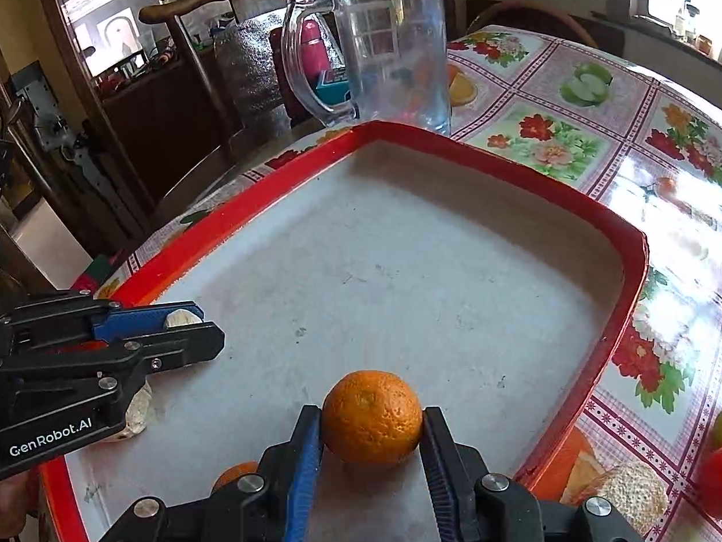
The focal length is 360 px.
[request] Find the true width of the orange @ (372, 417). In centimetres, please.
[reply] 3.3 centimetres
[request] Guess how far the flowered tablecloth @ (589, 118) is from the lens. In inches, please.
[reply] 9.3 inches
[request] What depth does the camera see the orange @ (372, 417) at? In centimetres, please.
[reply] 10.6 centimetres
